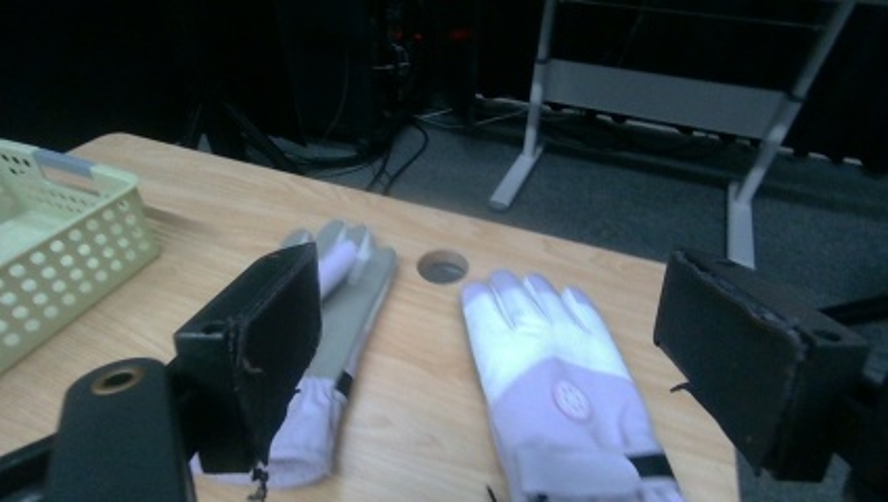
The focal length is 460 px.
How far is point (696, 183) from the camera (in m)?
1.69
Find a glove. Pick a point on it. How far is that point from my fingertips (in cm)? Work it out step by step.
Where the fingertips would meet: pixel (479, 277), depth ≈ 11.2 cm
Glove: pixel (579, 446), depth ≈ 27.3 cm
Forward = object depth - fingertip depth = 27.3 - 11.2 = 16.1 cm
Right of the fingertips ≈ 7.3 cm
Down from the fingertips ≈ 11.2 cm
Distance = √(forward² + right² + down²) = √(16.1² + 7.3² + 11.2²) = 20.9 cm
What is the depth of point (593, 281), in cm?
43.1
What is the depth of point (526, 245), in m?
0.47
